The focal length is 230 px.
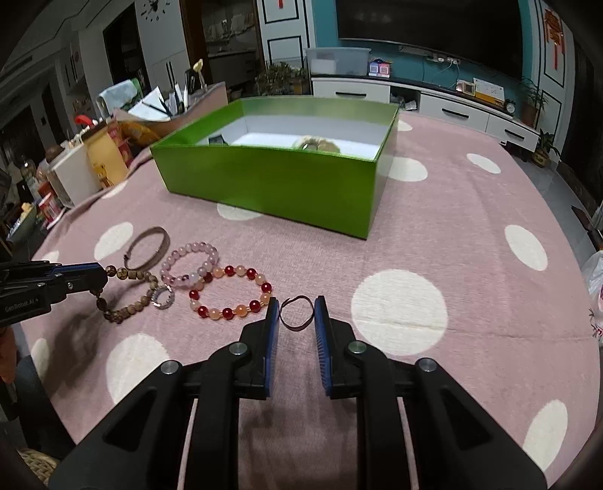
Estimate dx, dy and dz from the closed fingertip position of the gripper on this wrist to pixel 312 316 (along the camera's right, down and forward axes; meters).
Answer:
(0.008, 0.011, 0.021)

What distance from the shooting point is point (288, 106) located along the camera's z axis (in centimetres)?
32.8

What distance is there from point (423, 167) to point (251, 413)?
12.88 inches

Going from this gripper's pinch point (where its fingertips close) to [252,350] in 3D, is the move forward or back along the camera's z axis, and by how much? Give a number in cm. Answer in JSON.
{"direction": "back", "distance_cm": 5.4}

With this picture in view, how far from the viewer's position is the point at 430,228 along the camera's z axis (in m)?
0.195

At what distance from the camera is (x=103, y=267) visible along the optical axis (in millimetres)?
199

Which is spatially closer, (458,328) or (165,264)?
(458,328)

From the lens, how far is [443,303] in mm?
143

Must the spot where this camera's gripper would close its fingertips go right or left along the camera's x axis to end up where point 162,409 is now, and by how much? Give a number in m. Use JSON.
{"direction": "left", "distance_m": 0.038}

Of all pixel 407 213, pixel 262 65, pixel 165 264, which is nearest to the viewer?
pixel 165 264

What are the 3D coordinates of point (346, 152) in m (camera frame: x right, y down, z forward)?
(0.068, -0.131, 0.306)

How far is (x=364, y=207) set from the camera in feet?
0.553

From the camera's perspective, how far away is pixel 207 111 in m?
0.459

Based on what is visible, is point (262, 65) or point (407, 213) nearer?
point (407, 213)

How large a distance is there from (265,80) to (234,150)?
1940mm

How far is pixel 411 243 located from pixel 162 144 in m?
0.317

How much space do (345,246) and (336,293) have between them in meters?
0.046

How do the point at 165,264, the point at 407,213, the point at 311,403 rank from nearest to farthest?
1. the point at 311,403
2. the point at 165,264
3. the point at 407,213

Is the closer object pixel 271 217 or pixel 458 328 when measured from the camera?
pixel 458 328

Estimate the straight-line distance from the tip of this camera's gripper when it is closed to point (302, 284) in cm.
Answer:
4.1

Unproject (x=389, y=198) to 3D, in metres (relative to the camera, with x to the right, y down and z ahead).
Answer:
(0.096, -0.048, 0.229)

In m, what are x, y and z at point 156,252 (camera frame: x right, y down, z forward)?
(-0.138, 0.008, 0.196)

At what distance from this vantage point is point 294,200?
19.5 centimetres

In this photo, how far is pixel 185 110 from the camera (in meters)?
0.427

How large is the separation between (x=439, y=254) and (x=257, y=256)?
156mm

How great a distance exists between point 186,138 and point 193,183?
0.330ft

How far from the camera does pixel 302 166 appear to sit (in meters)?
0.167
